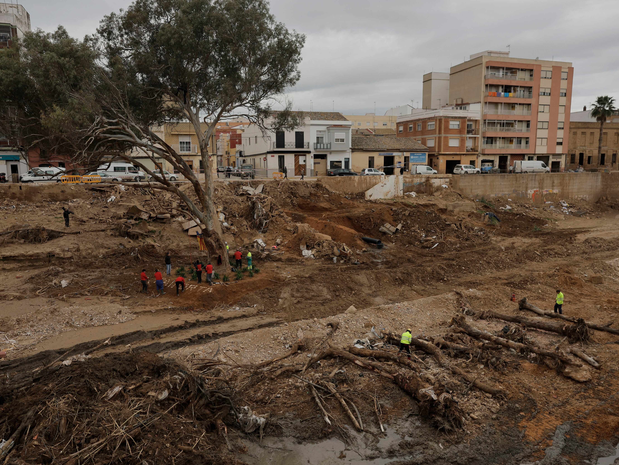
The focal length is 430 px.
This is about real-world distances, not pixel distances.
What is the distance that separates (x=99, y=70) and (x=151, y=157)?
421cm

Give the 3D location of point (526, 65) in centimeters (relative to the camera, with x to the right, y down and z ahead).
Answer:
(2889, -2216, 5685)

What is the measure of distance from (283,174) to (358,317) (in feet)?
88.0

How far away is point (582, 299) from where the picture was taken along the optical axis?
18.8 meters

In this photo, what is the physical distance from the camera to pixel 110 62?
57.7ft

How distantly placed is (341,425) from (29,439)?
6056 mm

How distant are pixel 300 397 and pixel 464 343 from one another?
587cm

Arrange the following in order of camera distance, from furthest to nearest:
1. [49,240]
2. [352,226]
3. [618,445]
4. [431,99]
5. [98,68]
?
1. [431,99]
2. [352,226]
3. [49,240]
4. [98,68]
5. [618,445]

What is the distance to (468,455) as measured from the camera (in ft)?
29.3

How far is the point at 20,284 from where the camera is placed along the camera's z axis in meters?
18.2

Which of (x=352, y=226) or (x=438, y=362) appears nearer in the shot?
(x=438, y=362)

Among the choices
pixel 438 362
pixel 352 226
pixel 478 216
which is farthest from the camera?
pixel 478 216

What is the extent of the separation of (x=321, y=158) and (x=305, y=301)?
3423 cm

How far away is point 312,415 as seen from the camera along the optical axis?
32.7ft

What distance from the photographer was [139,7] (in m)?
17.6

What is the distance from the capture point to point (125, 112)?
16.8m

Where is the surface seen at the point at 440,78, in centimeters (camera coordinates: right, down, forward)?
(1953, -2305, 6411)

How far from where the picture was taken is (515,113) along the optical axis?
5792 centimetres

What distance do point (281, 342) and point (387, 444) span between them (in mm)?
5165

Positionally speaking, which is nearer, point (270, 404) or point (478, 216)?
point (270, 404)

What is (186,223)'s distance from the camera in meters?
26.0

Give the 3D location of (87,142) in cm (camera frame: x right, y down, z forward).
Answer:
(-753, -304, 1464)
